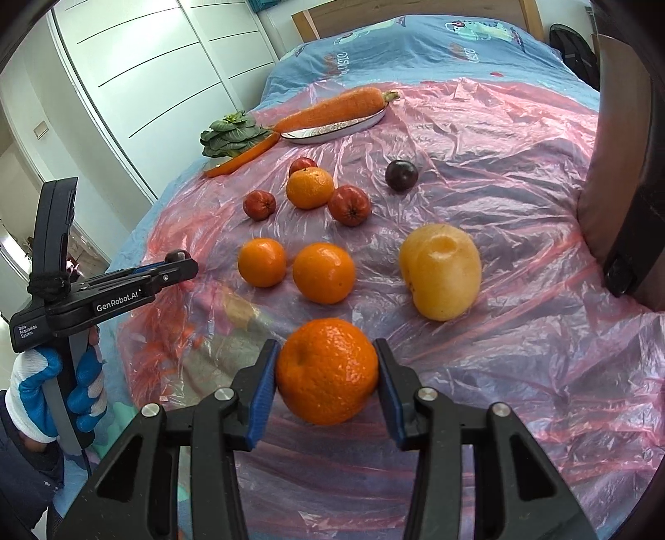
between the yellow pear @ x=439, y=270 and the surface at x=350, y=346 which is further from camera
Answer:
The yellow pear @ x=439, y=270.
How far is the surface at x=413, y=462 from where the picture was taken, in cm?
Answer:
About 8.5 cm.
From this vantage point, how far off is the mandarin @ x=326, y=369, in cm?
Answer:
About 8.8 cm.
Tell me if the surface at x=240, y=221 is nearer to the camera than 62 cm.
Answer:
Yes.
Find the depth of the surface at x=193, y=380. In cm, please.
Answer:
About 15.4 cm.
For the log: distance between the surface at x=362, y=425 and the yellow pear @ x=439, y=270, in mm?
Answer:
About 82 mm.
